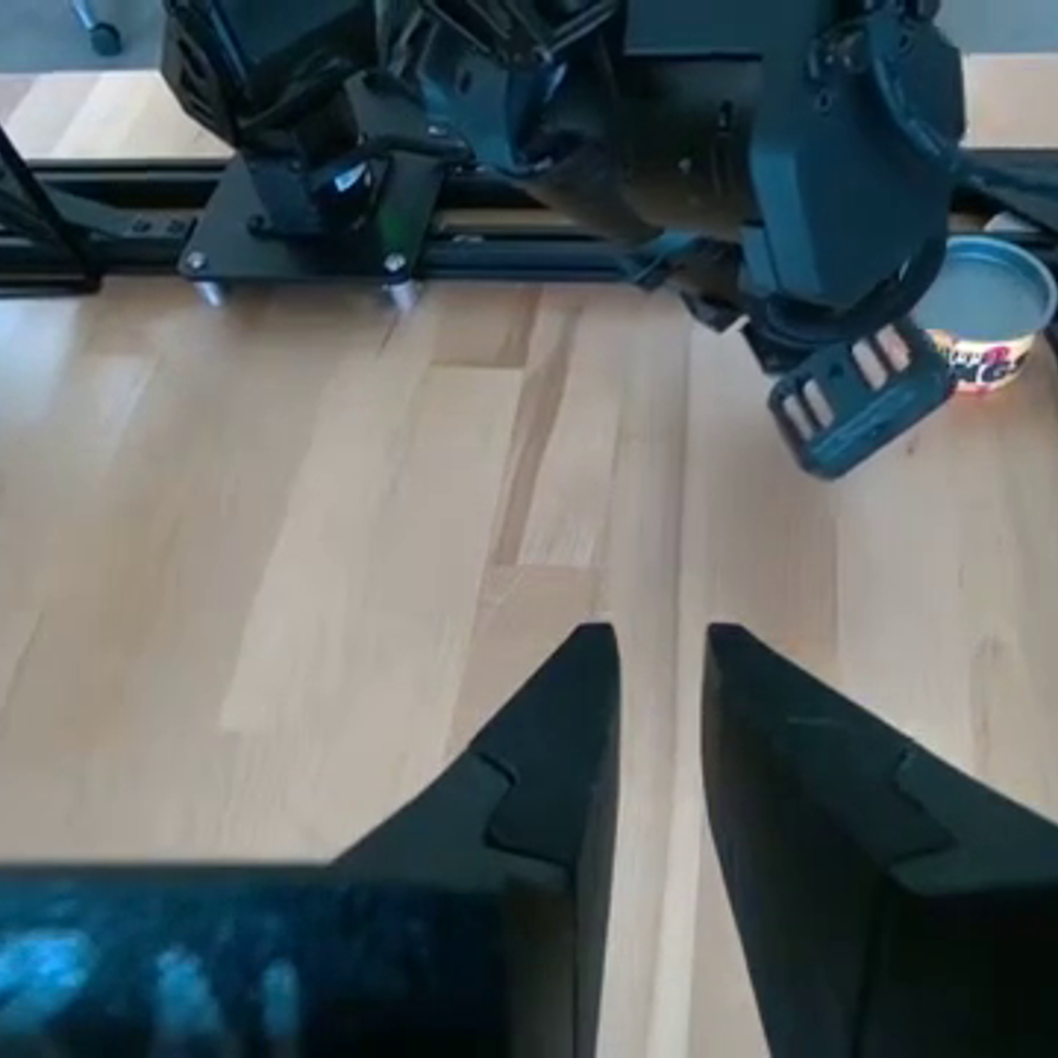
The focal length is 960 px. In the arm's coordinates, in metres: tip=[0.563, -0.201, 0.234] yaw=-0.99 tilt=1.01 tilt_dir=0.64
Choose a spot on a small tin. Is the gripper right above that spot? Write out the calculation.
Small tin: at (991, 304)
Where the gripper would land: (676, 1025)
Offset right in the picture ≈ 0.150 m
Offset up in the picture ≈ 0.267 m
Picture right, in the arm's axes = (cos(yaw), sin(yaw)) = (cos(-0.99), sin(-0.99)) = (0.549, -0.836)
Picture up, in the arm's axes = (-sin(yaw), cos(yaw)) = (0.836, 0.549)
Move = offset right · picture right + offset up · picture up = 0.150 · (0.549, -0.836) + 0.267 · (0.836, 0.549) = (0.306, 0.021) m
Target = tip + move = (0.563, -0.201) + (0.306, 0.021) = (0.869, -0.180) m
Length of the move = √(0.306² + 0.021²) = 0.307 m
Lined up (within 0.02 m)? 0.307 ≥ 0.02, so no
